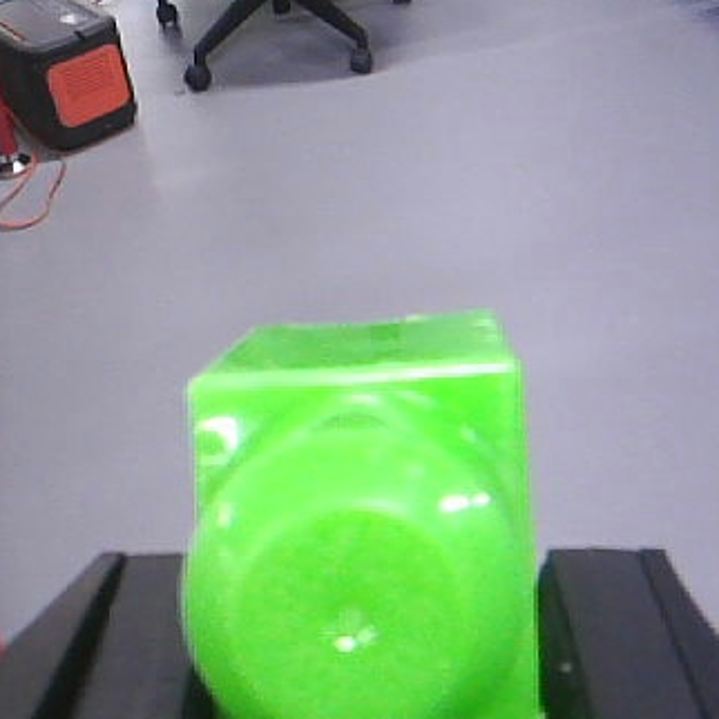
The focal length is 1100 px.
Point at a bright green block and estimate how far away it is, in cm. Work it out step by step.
Pixel: (356, 496)
Edge pixels: (181, 618), (536, 599)
Size in the image = sqrt((536 - 181)^2 + (618 - 599)^2) = 356 px
Actual size: about 2.8 cm
Depth = focal length * actual size / size in the image = 1100 * 2.8 / 356 = 8.7 cm
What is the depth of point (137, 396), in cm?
175.5
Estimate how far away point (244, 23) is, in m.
2.772
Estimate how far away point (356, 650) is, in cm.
8.4
